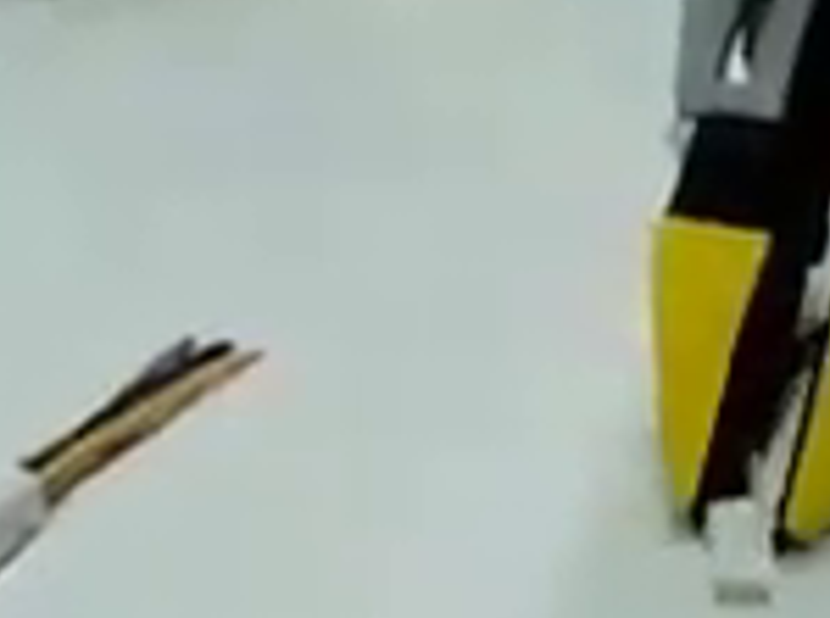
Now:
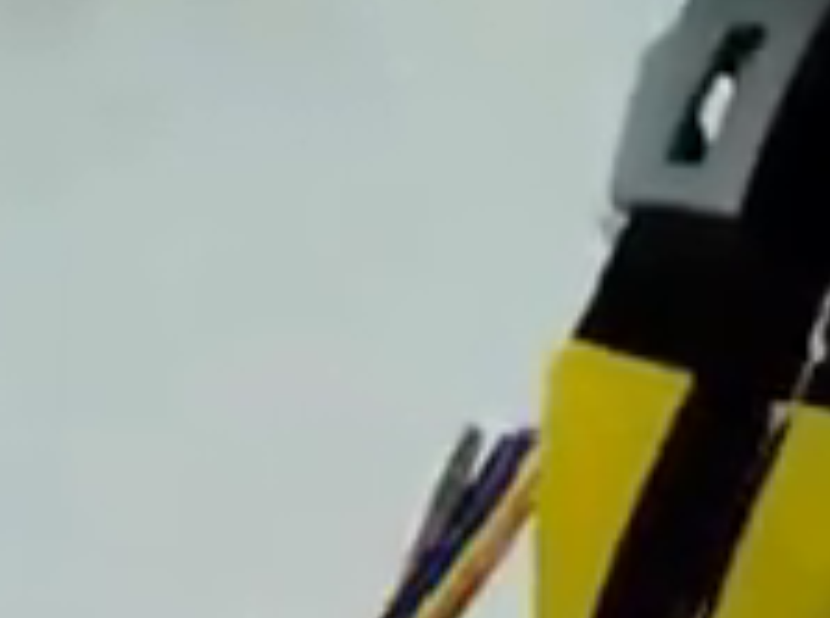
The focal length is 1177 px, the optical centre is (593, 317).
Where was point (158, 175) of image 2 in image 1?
[51, 156]
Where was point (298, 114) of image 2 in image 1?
[179, 117]
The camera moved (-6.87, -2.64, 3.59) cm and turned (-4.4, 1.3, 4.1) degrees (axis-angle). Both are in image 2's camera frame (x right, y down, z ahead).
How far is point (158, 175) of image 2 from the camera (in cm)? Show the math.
In image 1: (51, 156)
Lens distortion: too large to triangulate
Estimated depth ≈ 30.7 cm
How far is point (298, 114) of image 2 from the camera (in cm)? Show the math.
In image 1: (179, 117)
Lens distortion: too large to triangulate
Estimated depth ≈ 33.7 cm
